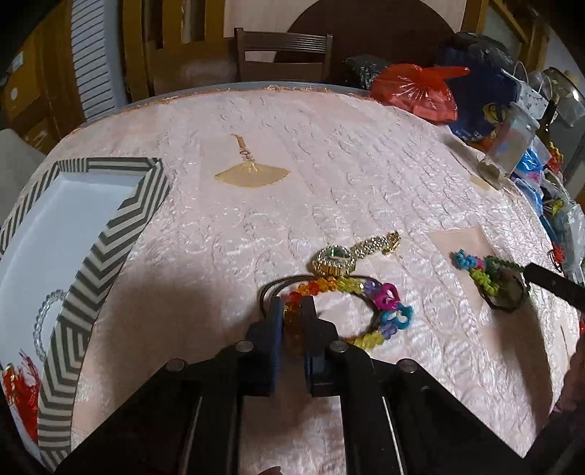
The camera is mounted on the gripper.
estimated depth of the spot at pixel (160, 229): 15.9 centimetres
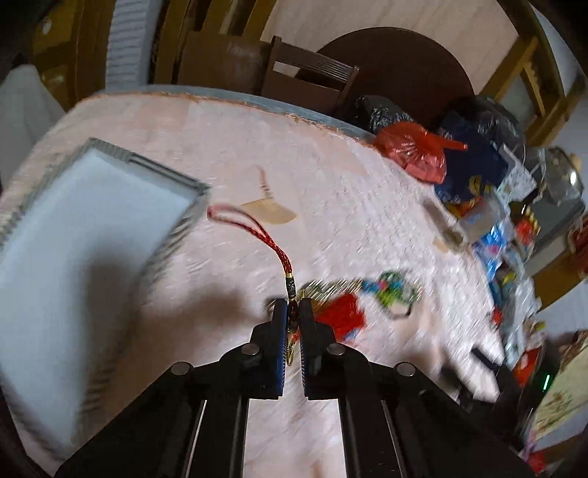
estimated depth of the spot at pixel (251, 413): 15.6 centimetres
